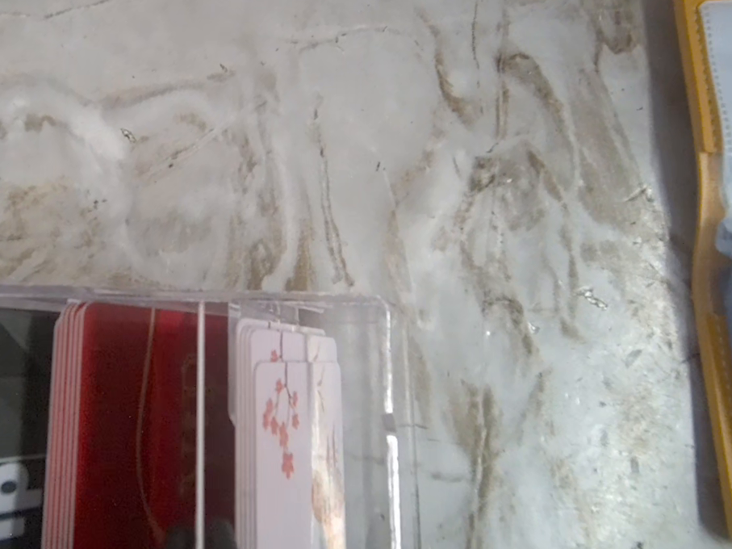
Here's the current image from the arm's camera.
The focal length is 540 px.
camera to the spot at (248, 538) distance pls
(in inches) 4.3
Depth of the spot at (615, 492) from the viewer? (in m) 0.180
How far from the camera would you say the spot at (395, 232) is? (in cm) 17.6
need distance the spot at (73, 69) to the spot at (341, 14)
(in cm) 9.0
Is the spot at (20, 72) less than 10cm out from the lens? Nope
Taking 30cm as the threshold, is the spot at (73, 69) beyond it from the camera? Nope
